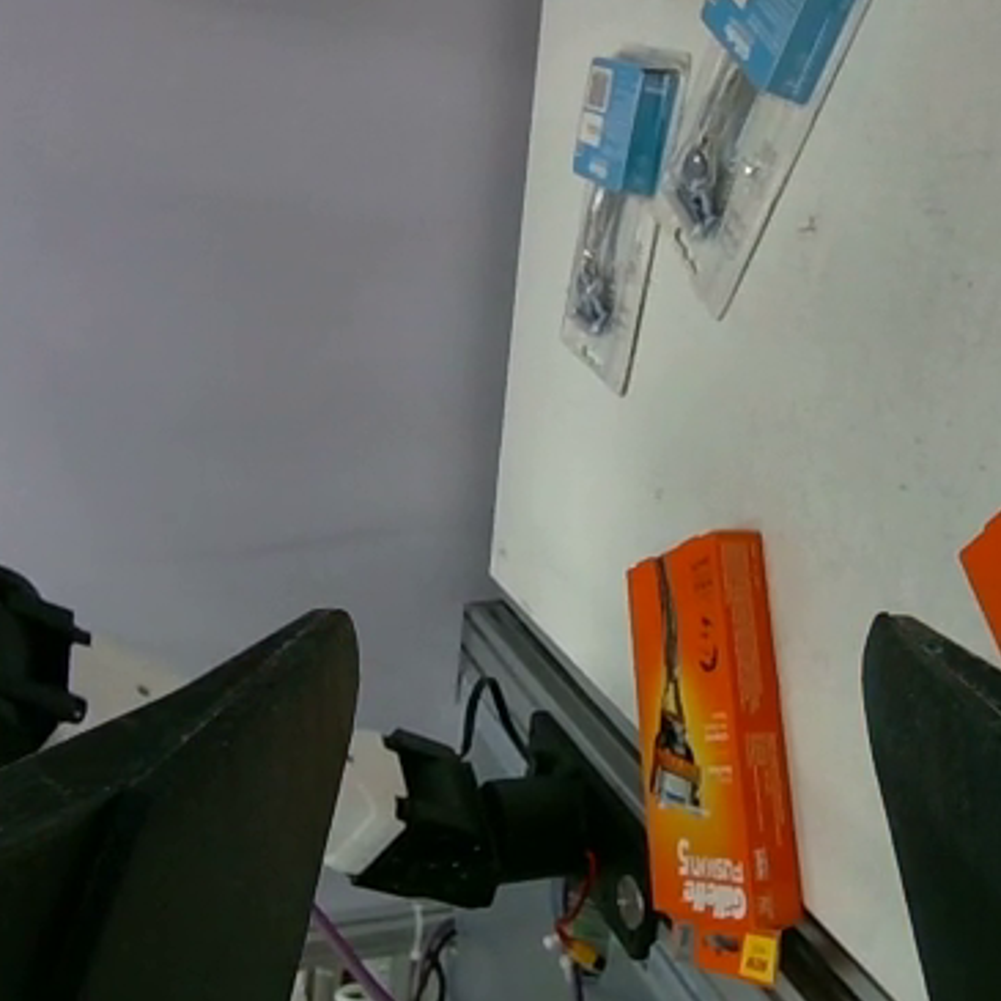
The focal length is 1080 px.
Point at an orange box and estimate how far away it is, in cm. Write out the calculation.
Pixel: (722, 862)
Edges: (690, 544), (735, 975)
Apparent size = sqrt((735 - 690)**2 + (975 - 544)**2) = 433 px
True size ~ 19.6 cm
Distance from the camera = focal length * true size / apparent size = 1080 * 19.6 / 433 = 48.9 cm
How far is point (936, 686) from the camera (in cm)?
11.2
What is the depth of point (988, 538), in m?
0.336
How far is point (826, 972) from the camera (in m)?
0.460
